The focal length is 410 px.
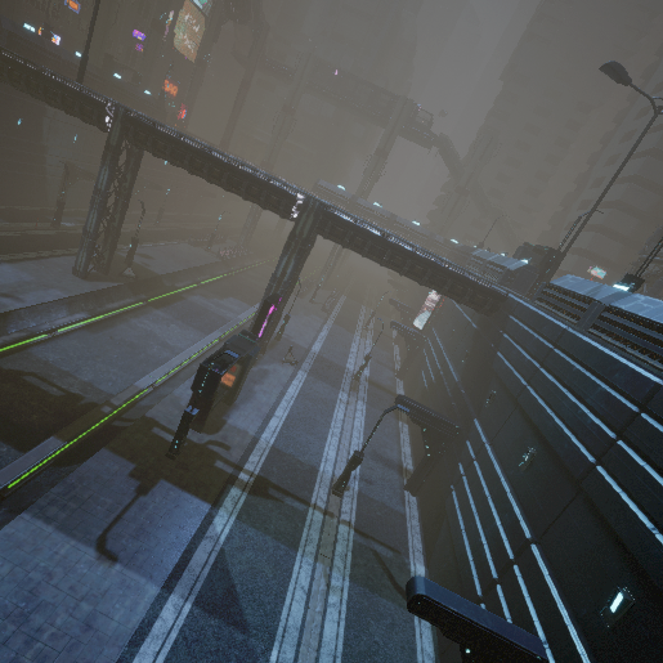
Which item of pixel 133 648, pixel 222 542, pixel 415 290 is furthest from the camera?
pixel 415 290

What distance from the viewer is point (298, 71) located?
64268 mm

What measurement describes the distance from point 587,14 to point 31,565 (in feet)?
321

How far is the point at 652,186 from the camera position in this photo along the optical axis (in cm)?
5009

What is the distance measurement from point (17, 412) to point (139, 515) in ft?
26.0

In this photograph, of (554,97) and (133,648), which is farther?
(554,97)

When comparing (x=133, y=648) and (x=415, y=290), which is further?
(x=415, y=290)

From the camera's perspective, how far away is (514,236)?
227ft

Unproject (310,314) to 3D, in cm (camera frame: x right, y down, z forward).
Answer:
(-254, -193, 4724)

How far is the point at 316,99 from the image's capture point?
7486cm

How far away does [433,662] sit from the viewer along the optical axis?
14730mm

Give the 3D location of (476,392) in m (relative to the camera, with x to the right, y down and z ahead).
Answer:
(7.85, 3.31, 23.22)

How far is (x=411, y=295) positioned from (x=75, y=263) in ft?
148

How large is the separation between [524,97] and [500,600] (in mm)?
83909

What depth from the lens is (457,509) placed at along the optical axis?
1853 centimetres

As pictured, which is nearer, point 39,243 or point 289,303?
point 39,243

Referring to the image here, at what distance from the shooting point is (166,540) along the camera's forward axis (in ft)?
45.5

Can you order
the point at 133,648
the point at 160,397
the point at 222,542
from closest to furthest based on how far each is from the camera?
the point at 133,648
the point at 222,542
the point at 160,397

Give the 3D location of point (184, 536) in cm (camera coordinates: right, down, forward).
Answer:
(-529, 732, 1434)

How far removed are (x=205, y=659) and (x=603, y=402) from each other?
45.7 ft

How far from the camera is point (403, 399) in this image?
22.1 metres

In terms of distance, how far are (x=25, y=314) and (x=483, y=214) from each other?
67309 millimetres

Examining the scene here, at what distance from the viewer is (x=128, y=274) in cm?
3261
